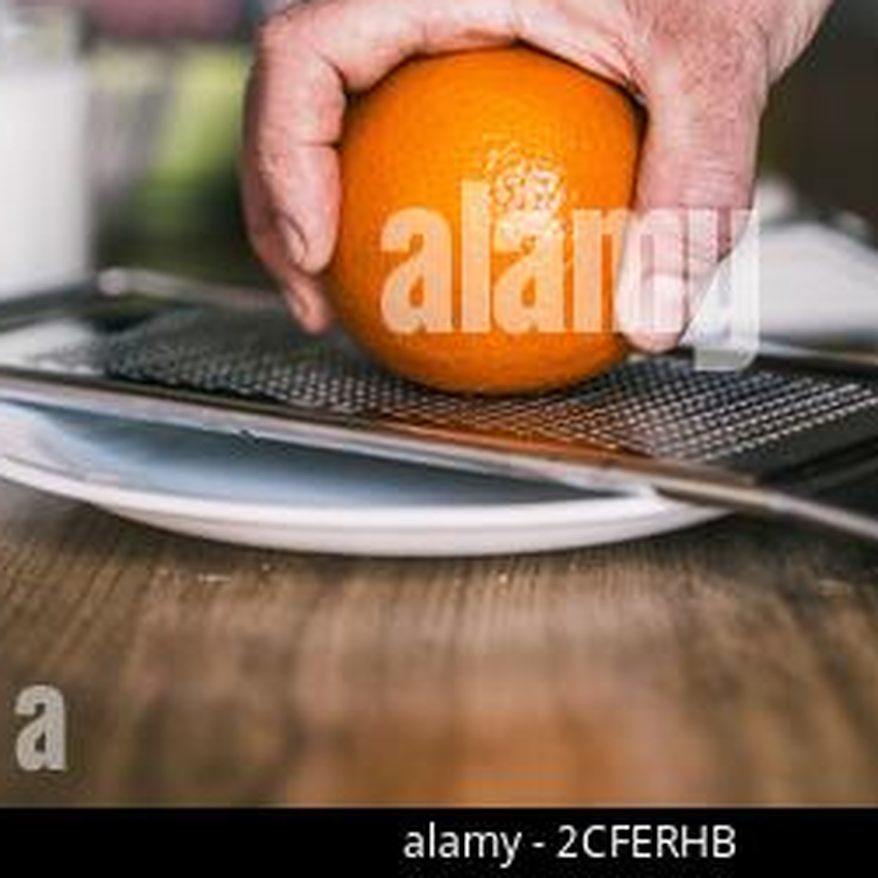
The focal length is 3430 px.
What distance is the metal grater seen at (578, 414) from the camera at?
Close to 0.783 metres.
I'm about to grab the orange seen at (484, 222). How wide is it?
I'd put it at 0.079 metres.
